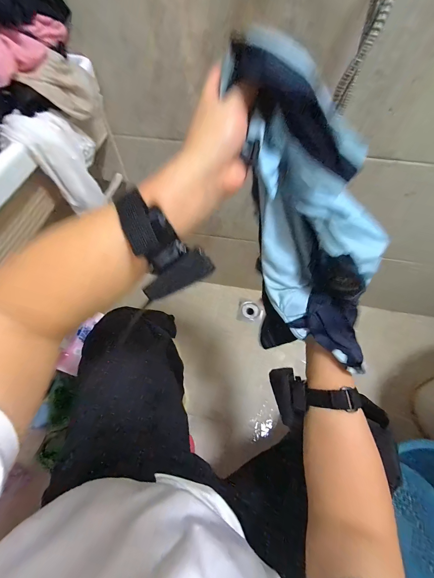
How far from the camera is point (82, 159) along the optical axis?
1.331ft

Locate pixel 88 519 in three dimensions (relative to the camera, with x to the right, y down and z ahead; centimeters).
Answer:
(-10.3, 18.5, 20.3)

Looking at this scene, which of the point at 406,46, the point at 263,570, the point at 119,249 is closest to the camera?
the point at 119,249

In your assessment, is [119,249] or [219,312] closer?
[119,249]

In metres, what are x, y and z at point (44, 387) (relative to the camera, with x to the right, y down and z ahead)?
(-0.152, 0.087, 0.223)

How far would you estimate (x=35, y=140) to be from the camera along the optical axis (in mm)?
362

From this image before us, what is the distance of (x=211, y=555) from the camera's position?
22.5 cm

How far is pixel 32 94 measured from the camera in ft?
1.131

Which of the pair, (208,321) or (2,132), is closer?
(2,132)

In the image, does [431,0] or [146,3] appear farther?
[146,3]

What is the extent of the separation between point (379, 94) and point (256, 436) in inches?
35.36

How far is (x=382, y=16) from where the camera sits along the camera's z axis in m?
0.329

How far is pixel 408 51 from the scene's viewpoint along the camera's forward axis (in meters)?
0.394

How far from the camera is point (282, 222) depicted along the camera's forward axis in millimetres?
301

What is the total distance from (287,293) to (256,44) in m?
0.247

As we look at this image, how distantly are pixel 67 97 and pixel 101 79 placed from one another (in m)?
0.195

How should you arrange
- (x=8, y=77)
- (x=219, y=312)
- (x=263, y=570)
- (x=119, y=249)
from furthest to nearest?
(x=219, y=312)
(x=8, y=77)
(x=263, y=570)
(x=119, y=249)

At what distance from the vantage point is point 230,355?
0.976 metres

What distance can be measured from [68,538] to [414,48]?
0.718 meters

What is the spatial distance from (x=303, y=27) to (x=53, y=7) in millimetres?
390

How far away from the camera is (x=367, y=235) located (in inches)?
11.27

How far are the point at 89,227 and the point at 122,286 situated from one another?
56 millimetres

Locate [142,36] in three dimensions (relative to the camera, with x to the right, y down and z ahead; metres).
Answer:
(-0.129, -0.436, 0.436)
